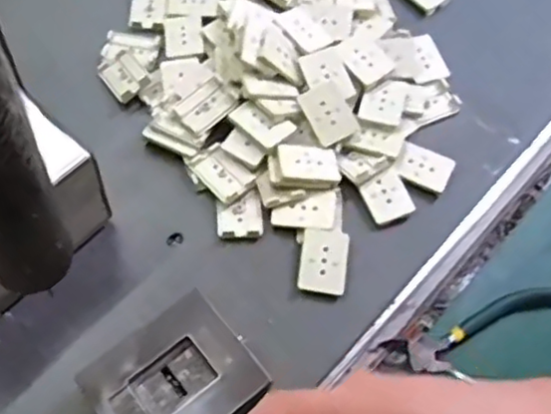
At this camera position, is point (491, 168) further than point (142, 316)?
Yes

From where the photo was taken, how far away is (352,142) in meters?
0.42

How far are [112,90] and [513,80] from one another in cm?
27.7

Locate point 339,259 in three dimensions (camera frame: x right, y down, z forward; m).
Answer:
(0.036, 0.031, 0.384)

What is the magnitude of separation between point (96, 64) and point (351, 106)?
0.18 m

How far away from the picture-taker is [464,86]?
458 mm

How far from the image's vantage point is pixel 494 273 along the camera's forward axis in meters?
0.45

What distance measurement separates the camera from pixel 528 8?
493 millimetres

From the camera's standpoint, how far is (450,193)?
41.6cm

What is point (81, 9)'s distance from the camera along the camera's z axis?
46.0cm

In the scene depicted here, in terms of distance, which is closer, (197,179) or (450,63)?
(197,179)

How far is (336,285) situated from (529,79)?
0.21 meters

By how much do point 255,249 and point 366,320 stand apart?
76 mm

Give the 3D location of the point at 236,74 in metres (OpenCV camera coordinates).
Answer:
(-0.026, -0.086, 0.419)

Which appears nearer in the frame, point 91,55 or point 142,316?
point 142,316

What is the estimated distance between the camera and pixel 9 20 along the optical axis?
1.441ft

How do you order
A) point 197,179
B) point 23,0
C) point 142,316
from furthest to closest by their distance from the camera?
1. point 23,0
2. point 197,179
3. point 142,316

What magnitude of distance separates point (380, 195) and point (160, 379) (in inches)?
6.88

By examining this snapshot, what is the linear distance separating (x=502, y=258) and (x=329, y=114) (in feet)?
0.52

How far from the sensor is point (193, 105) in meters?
0.41

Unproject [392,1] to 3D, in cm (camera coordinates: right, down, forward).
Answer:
(8.5, -15.2, 48.6)

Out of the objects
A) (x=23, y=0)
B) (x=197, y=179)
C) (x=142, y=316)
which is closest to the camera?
(x=142, y=316)

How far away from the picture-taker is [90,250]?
382mm
